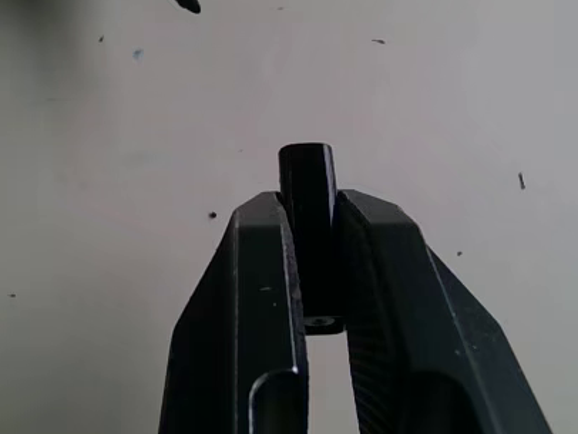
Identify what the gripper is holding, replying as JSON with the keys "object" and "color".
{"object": "cylinder", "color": "black"}
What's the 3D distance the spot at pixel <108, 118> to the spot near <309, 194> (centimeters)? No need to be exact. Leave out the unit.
9
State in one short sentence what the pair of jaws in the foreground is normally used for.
The jaws are normally used to grasp and move objects.
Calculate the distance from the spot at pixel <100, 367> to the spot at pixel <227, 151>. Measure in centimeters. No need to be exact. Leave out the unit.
7
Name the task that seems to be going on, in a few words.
Picking up or placing an object
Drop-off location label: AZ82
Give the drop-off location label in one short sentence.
The drop-off location label is AZ82.
